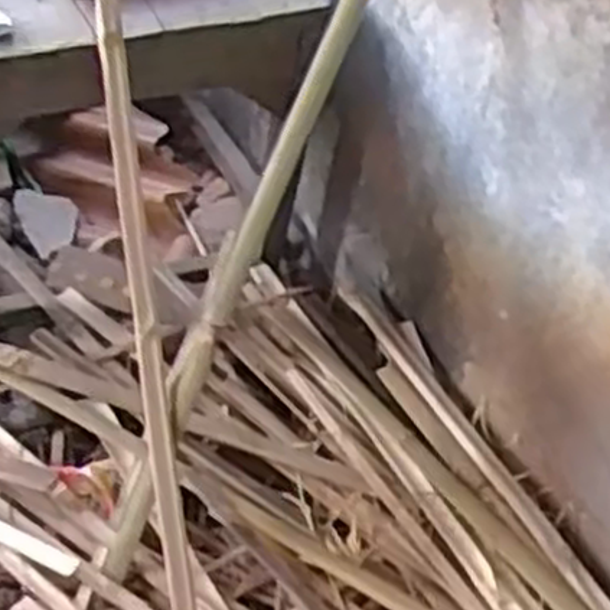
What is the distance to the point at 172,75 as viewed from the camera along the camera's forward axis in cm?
108.3

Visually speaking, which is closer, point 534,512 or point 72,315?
point 534,512

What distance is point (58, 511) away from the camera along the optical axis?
1073mm

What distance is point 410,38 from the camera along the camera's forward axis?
1.080 meters

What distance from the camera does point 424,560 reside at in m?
1.083

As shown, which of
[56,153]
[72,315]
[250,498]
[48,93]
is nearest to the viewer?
[48,93]

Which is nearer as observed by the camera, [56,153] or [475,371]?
[475,371]

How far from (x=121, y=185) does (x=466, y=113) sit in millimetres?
326

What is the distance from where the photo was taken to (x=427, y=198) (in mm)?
1177

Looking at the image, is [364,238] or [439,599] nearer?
[439,599]

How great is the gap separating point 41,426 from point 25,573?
0.545 feet

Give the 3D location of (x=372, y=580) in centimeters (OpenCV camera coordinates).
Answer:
(6.4, 26.0, 107.6)

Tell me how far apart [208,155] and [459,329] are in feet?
1.496

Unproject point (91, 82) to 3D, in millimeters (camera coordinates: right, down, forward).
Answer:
(-196, -204, 1039)

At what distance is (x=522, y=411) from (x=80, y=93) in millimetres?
528

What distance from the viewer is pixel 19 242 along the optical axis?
1.370 m

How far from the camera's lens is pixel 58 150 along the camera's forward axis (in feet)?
4.849

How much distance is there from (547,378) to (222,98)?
624 mm

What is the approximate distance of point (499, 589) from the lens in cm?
105.7

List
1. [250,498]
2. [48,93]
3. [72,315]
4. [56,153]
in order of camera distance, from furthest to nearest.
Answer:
[56,153] → [72,315] → [250,498] → [48,93]

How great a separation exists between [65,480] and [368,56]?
51.8 centimetres

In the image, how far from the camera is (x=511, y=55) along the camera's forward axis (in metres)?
0.969

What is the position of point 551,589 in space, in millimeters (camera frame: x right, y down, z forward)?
(229, 264, 1058)
